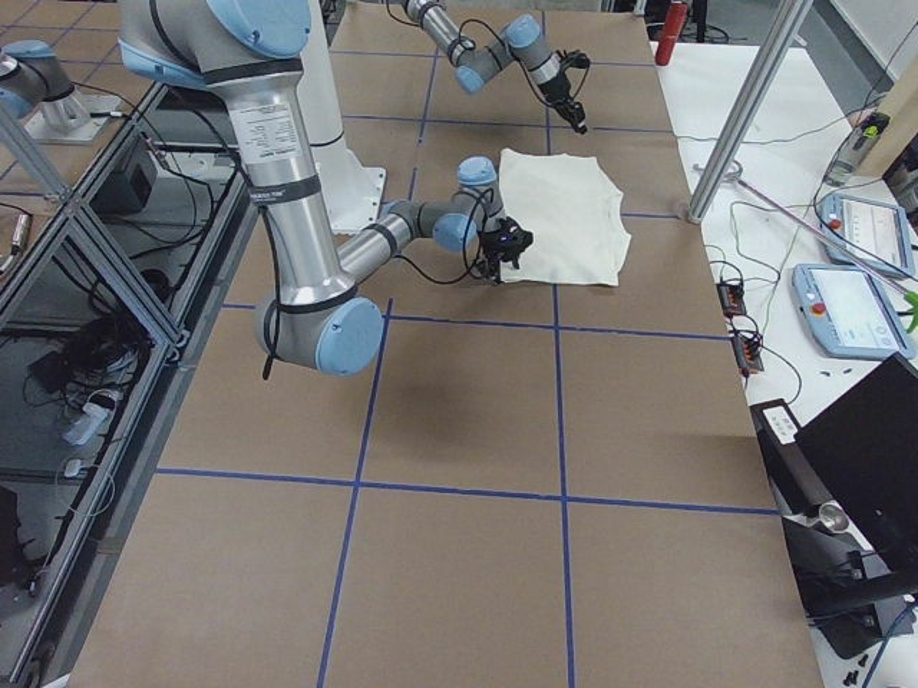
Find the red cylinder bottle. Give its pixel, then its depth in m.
(674, 23), 1.985 m
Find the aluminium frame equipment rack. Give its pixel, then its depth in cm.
(114, 288), 182.3 cm
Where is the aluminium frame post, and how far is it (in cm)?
(785, 26), 101.7 cm
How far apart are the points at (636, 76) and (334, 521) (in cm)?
176.8
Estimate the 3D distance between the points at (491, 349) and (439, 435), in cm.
24.2
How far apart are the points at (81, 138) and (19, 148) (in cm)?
33.0
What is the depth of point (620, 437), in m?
1.085
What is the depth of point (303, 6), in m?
0.605
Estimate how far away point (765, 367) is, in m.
1.298
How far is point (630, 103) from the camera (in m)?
1.788
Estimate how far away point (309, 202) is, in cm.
68.2
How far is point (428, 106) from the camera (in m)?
1.771
